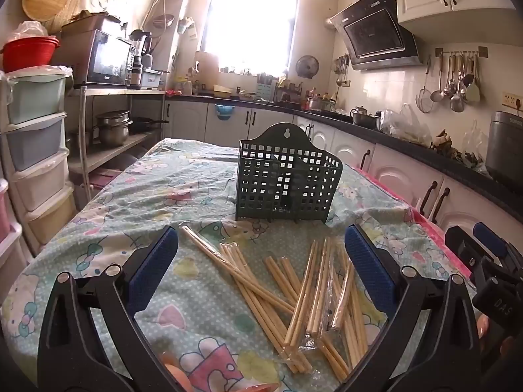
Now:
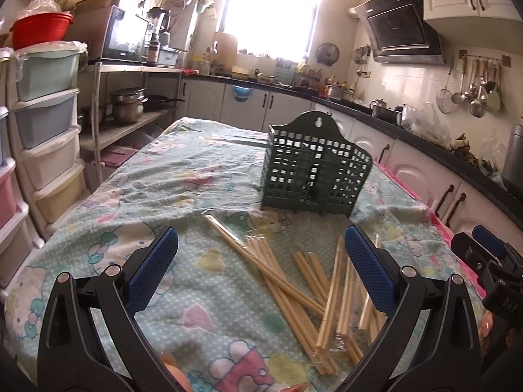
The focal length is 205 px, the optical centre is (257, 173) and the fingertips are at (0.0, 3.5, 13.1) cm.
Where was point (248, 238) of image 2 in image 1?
[222, 246]
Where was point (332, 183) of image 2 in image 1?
[303, 190]
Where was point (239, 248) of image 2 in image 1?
[212, 255]
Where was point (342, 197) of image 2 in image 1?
[316, 203]
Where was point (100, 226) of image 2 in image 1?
[87, 238]
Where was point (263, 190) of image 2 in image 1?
[236, 201]
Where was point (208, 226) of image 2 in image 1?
[185, 237]
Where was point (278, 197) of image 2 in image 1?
[251, 208]
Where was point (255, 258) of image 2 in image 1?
[227, 263]
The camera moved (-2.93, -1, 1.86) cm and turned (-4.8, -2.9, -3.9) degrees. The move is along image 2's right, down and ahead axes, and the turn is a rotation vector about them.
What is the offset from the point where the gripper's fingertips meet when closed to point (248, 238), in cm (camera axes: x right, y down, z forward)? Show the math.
In image 1: (222, 246)
Lens distortion: too large to triangulate
Depth ≈ 25.9 cm
Right of the camera ≈ -1.2 cm
Down from the camera ≈ 8.5 cm
Offset = (right, down, depth) - fingertips = (-1.2, 8.5, 25.9) - (0.0, 3.5, 13.1) = (-1.2, 5.0, 12.8) cm
If I closed now, would that point be between the fingertips? no
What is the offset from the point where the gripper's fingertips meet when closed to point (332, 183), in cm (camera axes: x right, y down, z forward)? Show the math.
In image 1: (303, 190)
Lens distortion: too large to triangulate
Depth ≈ 32.0 cm
Right of the camera ≈ 12.3 cm
Down from the camera ≈ 1.5 cm
Offset = (right, down, depth) - fingertips = (12.3, 1.5, 32.0) - (0.0, 3.5, 13.1) = (12.3, -2.0, 18.9) cm
If I closed now, would that point be between the fingertips? no
